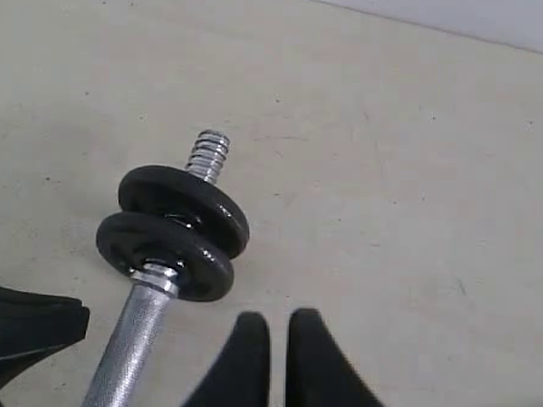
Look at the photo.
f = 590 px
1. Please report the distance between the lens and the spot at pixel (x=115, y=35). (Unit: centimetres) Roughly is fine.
About 52 cm
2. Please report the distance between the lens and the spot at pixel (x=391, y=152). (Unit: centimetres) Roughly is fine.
About 46 cm
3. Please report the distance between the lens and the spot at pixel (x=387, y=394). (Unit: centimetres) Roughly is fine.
About 39 cm
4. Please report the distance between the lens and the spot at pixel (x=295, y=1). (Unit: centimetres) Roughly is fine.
About 52 cm
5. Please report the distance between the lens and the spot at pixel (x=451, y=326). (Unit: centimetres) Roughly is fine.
About 40 cm
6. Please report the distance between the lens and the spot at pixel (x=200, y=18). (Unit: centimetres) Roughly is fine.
About 52 cm
